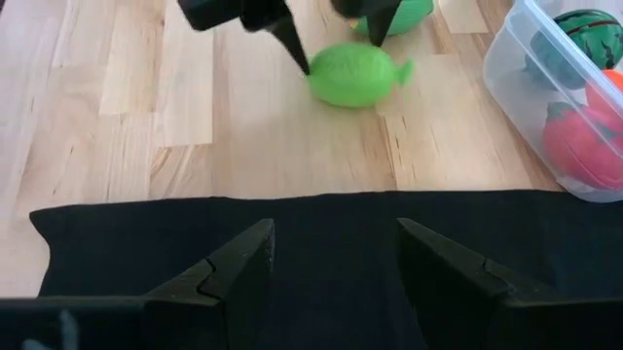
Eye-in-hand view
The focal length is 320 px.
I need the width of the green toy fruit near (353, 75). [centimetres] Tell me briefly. 4.9 centimetres wide.
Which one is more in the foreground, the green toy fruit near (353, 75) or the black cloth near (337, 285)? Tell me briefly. It looks like the black cloth is nearer.
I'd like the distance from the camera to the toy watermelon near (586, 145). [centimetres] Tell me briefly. About 21.7 centimetres.
